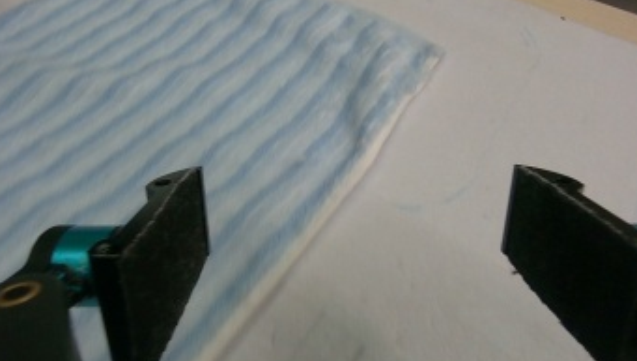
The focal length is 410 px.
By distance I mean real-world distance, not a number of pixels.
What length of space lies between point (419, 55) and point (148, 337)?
227 millimetres

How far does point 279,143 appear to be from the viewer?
20.7cm

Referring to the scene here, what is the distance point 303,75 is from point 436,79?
78 millimetres

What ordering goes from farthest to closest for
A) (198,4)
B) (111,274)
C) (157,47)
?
(198,4), (157,47), (111,274)

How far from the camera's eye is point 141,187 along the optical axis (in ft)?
0.623

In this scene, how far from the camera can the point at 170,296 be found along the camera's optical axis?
8.0 centimetres

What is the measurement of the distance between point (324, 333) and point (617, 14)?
1.058 feet

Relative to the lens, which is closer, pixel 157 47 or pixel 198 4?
pixel 157 47

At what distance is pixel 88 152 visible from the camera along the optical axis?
0.201m

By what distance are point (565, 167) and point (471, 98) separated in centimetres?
6.0

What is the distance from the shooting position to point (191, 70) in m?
0.237

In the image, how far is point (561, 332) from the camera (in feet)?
0.519

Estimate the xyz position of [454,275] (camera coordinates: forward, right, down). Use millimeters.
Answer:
(170, 57, 40)

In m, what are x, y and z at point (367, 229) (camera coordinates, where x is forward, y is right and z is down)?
(0.181, 0.021, 0.022)

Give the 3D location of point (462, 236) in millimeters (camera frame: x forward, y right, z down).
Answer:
(180, 63, 25)

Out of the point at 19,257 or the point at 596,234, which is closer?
the point at 596,234

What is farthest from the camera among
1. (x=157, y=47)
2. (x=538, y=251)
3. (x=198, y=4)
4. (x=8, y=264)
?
(x=198, y=4)

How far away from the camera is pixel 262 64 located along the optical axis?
241 millimetres

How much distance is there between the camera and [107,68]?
0.774 feet

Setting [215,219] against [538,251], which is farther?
[215,219]

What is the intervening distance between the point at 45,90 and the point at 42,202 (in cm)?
7.8

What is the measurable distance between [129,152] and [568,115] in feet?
0.772

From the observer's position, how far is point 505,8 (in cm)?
28.1
